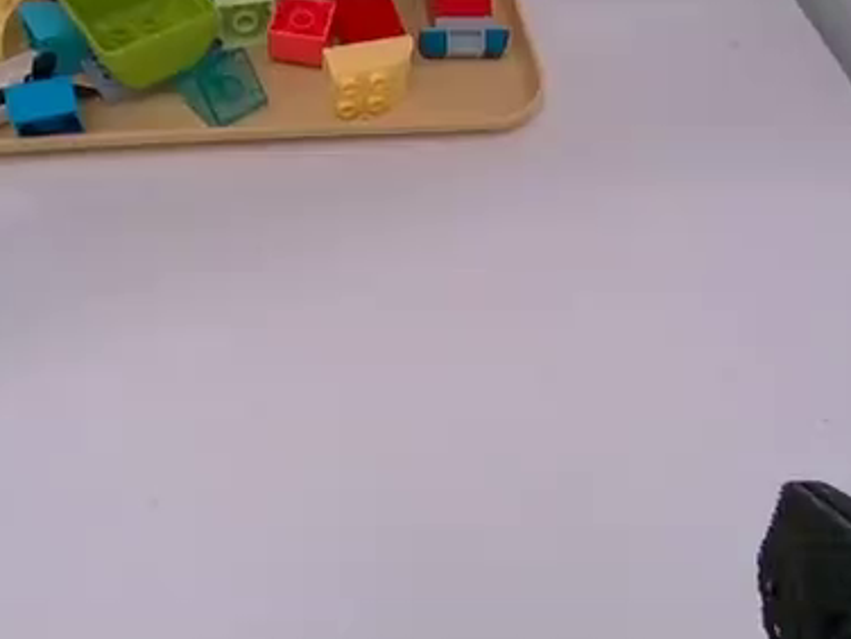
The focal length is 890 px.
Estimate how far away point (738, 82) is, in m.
0.499
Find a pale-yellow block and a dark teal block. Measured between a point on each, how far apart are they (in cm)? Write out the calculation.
Pale-yellow block: pixel (367, 75), depth ≈ 45.0 cm
Dark teal block: pixel (220, 91), depth ≈ 46.4 cm
Offset in the image plane ≈ 7.6 cm
Depth offset = 46.4 − 45.0 = 1.4 cm
Total distance = √(offset in the image plane² + depth offset²) = √(7.6² + 1.4²) = 7.7 cm
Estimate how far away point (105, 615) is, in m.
0.316
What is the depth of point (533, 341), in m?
0.392
